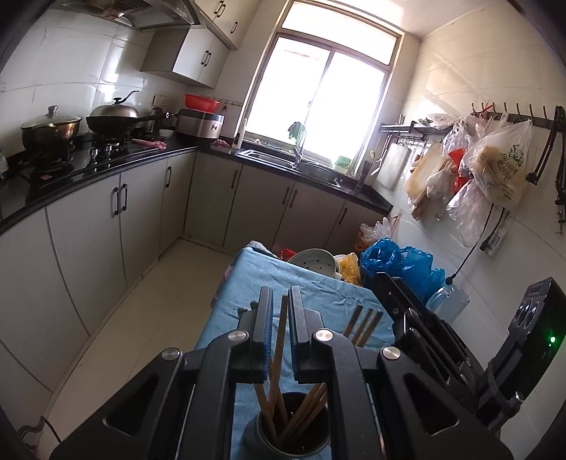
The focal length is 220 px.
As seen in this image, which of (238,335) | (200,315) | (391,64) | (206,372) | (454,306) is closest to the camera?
(206,372)

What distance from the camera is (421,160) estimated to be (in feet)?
3.385

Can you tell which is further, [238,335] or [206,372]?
[238,335]

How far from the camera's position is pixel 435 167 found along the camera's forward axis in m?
0.855

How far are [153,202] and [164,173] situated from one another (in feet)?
0.575

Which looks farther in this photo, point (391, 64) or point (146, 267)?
point (391, 64)

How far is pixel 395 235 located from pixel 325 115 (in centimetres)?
124.1

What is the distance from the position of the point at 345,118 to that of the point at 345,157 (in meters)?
0.380

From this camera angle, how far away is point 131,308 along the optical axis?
3.150 feet

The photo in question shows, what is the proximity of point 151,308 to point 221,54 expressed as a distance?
2.009 m

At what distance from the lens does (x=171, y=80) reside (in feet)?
4.181

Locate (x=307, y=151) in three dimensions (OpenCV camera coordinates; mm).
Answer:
(249, -790, 1911)

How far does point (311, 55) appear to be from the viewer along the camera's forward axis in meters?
1.497

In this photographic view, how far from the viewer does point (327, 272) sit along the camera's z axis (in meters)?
0.883

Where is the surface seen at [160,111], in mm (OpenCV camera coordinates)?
(-900, -933, 1247)

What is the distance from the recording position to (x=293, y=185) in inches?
55.87

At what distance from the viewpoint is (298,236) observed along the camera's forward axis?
1.586 m

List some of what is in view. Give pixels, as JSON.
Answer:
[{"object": "chopsticks", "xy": [279, 354]}, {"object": "dark round metal holder", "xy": [294, 440]}]
